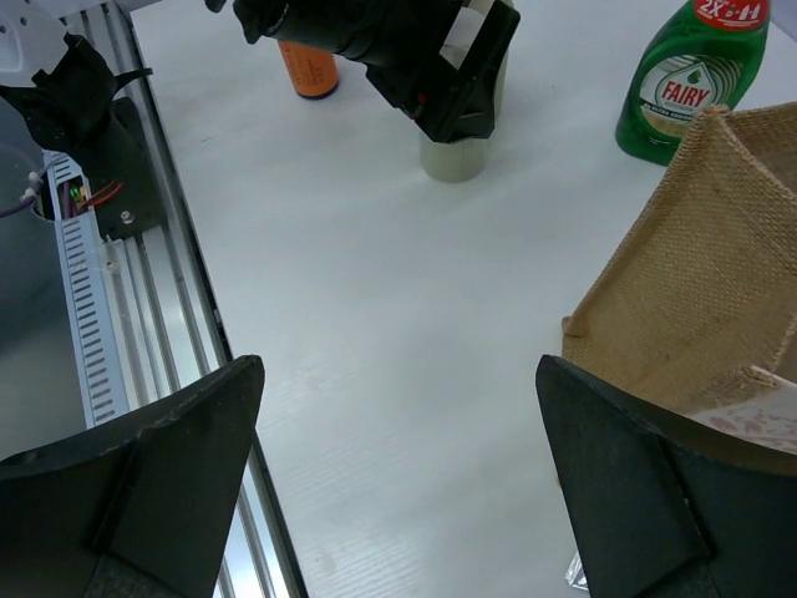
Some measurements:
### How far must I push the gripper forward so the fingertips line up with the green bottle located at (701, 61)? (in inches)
About 12.8 in

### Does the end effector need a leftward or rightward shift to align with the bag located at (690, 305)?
Right

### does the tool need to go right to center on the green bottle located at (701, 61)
Yes

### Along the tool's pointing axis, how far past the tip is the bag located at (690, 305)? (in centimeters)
About 8.8 cm

